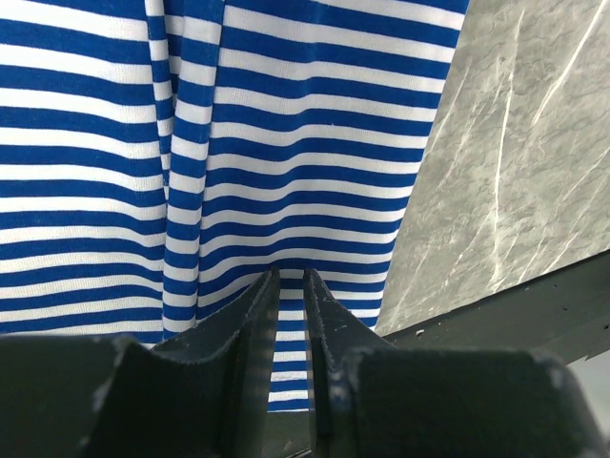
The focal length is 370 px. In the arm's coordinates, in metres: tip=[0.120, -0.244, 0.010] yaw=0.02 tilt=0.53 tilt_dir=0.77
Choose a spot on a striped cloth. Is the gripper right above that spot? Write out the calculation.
Striped cloth: at (193, 145)
Where the gripper would land: (288, 275)
Gap right in the picture ≈ -0.029 m
Gap up in the picture ≈ 0.056 m
Picture right, in the arm's axes = (cos(yaw), sin(yaw)) = (cos(0.02), sin(0.02)) = (1.000, 0.020)
Picture up, in the arm's axes = (-sin(yaw), cos(yaw)) = (-0.020, 1.000)
Move = gap right × picture right + gap up × picture up = -0.029 × (1.000, 0.020) + 0.056 × (-0.020, 1.000) = (-0.030, 0.055) m
New position = tip + move = (0.120, -0.244) + (-0.030, 0.055) = (0.090, -0.189) m
Distance to move = √((-0.030)² + 0.055²) = 0.063 m
Lined up (within 0.02 m)? 0.063 ≥ 0.02, so no
